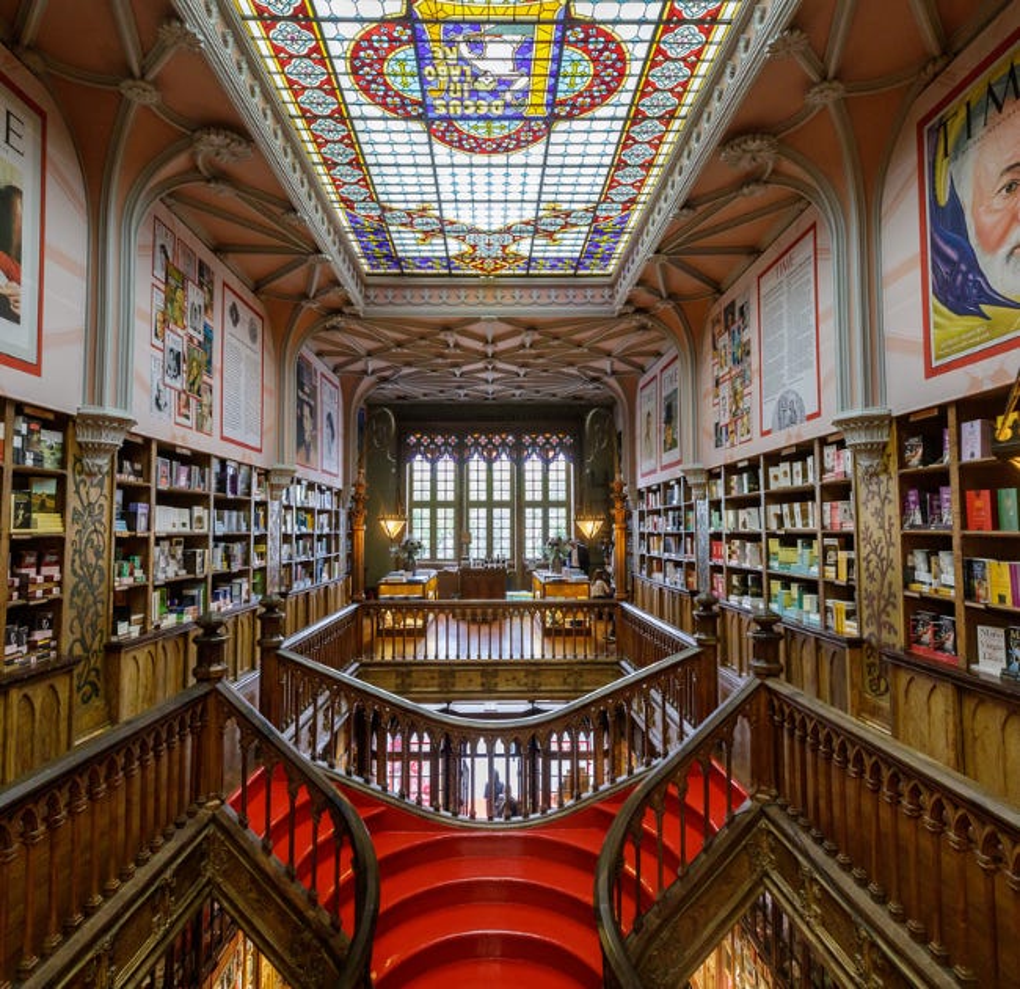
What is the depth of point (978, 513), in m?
3.662
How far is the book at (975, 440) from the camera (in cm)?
368.6
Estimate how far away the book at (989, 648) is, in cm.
361.3
